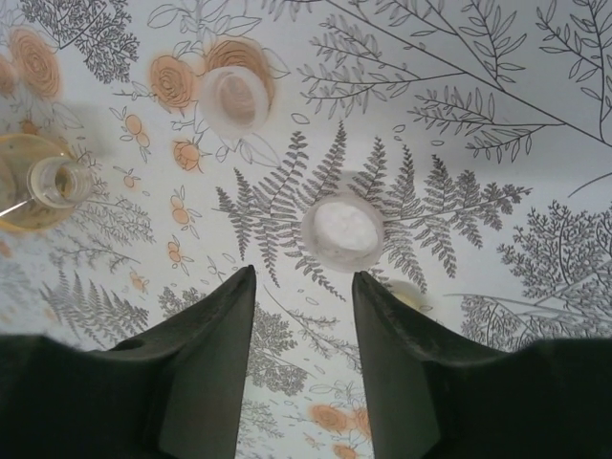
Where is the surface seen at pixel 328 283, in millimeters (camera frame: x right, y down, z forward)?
(12, 32, 217)

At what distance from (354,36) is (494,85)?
57 mm

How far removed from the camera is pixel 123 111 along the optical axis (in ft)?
0.722

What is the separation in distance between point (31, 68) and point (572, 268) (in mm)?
319

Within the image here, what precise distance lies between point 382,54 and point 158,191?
16.2cm

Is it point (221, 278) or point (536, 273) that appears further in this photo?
point (221, 278)

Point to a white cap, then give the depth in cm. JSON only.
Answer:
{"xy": [342, 231], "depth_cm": 19.4}

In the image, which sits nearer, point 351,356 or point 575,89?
point 575,89

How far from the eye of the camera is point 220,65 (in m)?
0.180

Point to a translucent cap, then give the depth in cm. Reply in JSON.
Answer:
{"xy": [235, 98], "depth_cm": 18.1}

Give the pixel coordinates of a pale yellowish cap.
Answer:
(405,294)

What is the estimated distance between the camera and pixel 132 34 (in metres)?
0.192

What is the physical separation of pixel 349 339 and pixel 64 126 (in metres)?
0.232

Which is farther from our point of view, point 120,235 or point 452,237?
point 120,235

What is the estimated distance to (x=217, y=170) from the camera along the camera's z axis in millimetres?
212

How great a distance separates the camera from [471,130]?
0.489 ft

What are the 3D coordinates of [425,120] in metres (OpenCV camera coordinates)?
(0.048, -0.045, 0.155)

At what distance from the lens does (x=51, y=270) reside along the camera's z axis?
1.152 ft

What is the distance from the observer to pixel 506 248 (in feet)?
0.543

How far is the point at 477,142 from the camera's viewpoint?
15.0 centimetres
